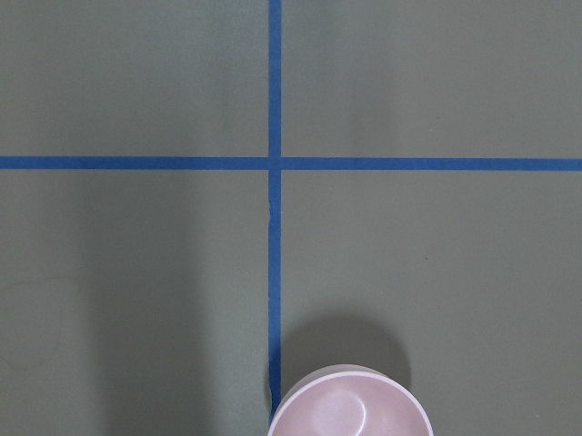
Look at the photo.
### I want to know how far the spot at pixel <350, 369> is from the camera. No need to be exact.
~305mm.

### Quick one: depth of the spot at pixel <253, 16>? No need to be exact.
~331mm.

### Depth to the spot at pixel <493, 74>, please. No need to be exact.
~346mm.

### Could you estimate how far the spot at pixel <242, 266> is from the camera? No need to be exact.
~339mm.

